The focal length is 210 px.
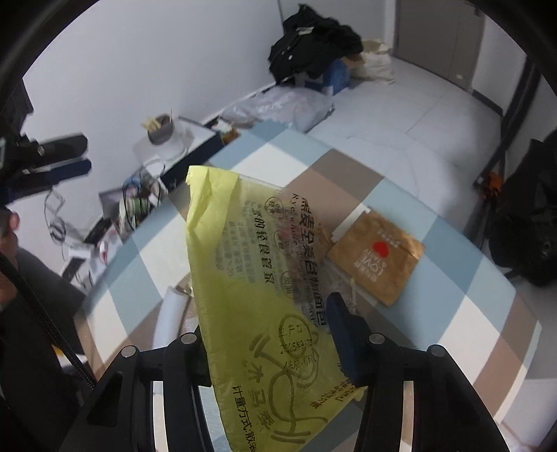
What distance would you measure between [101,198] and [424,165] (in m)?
1.274

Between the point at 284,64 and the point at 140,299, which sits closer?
the point at 140,299

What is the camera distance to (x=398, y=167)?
2.294 ft

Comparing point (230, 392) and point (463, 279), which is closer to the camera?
point (230, 392)

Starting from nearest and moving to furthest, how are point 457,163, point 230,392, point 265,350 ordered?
point 230,392 < point 265,350 < point 457,163

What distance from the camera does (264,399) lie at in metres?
0.066

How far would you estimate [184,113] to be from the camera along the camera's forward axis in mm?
757

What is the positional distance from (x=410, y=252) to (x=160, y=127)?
32.01 inches

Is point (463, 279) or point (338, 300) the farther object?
point (463, 279)

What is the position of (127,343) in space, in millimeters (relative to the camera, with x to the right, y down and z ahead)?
(-152, 100, 150)

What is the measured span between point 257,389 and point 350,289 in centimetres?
10.2

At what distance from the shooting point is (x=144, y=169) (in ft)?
2.394

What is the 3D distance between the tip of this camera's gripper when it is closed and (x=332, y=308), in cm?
3.7

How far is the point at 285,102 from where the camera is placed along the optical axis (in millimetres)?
760

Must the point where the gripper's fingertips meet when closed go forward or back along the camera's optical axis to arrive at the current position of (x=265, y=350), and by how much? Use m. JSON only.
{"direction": "back", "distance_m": 0.049}

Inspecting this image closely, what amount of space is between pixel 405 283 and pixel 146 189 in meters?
0.822

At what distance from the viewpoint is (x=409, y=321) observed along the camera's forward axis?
0.130 metres

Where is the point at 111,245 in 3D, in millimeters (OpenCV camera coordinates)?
(-711, 18, 680)

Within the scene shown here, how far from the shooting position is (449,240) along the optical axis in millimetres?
147

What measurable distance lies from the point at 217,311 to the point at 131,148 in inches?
37.53

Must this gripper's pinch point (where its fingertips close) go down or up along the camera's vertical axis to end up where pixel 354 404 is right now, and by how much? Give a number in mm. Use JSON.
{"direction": "down", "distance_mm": 79}

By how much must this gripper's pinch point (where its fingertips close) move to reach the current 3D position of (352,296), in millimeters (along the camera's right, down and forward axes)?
(48, 4, 17)

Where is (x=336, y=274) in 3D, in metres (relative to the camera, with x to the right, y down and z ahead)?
(0.039, 0.024, 0.154)

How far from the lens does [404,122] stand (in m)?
0.815

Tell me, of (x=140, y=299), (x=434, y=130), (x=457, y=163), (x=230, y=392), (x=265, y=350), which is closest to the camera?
(x=230, y=392)

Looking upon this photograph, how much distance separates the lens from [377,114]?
85.4cm

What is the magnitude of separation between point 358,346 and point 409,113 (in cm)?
124.0
